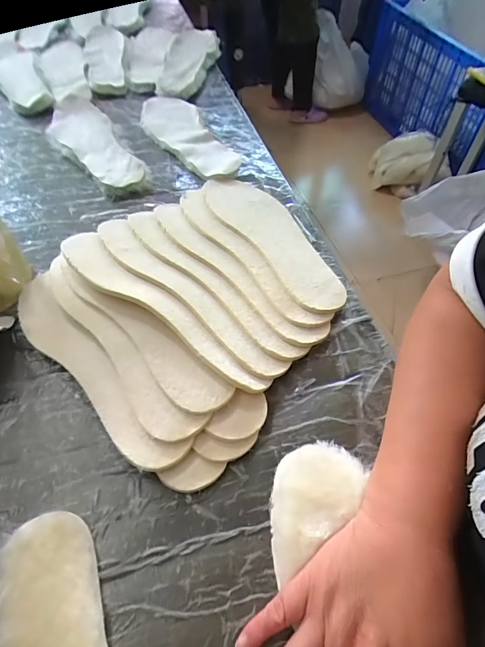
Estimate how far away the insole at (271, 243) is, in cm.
49.3
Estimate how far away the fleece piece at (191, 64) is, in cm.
76.4
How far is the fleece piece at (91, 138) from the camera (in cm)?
60.8
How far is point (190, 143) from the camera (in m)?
0.620
